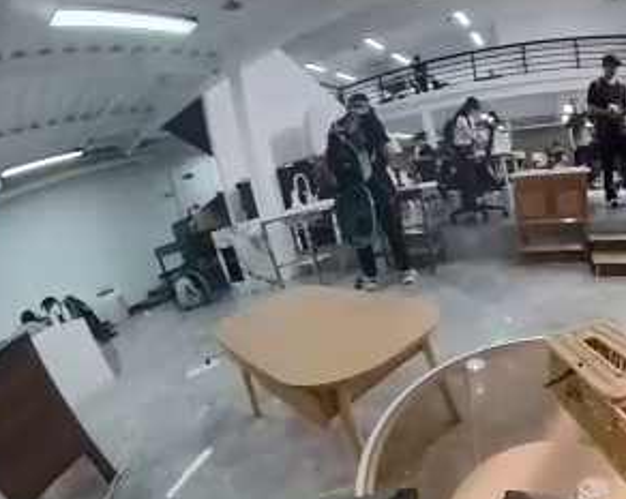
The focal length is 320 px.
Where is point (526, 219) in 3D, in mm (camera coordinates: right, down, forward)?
(1668, -335, 2303)

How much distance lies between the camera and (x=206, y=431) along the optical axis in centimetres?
152.5

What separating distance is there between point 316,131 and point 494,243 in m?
3.59

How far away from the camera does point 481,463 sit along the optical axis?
55.2 cm

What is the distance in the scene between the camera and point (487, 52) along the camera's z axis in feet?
14.69

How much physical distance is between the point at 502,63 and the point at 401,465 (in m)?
5.77

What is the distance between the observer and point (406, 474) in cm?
46.7

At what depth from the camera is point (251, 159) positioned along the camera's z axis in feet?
14.09

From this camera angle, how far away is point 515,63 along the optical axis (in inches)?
168.38

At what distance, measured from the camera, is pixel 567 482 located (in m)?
0.40

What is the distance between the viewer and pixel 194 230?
5.25 meters

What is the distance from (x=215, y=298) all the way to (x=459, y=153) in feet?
11.93

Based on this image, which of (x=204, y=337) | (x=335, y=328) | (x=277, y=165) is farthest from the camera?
(x=277, y=165)

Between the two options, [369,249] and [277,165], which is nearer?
[369,249]

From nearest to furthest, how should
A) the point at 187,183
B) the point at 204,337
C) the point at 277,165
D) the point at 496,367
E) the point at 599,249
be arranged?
the point at 496,367, the point at 599,249, the point at 204,337, the point at 277,165, the point at 187,183

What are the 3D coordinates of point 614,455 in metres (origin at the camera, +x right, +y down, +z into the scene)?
(0.333, 0.231, 0.210)

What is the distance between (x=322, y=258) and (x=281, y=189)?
3.595 feet

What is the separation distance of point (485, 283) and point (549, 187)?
96.3 cm

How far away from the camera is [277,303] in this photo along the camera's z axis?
4.807 feet

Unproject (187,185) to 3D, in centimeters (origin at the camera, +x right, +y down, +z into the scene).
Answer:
(-257.7, -133.7, 728.0)

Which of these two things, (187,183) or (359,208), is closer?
(359,208)

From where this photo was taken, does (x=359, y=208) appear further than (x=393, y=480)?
Yes

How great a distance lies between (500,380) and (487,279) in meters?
1.96
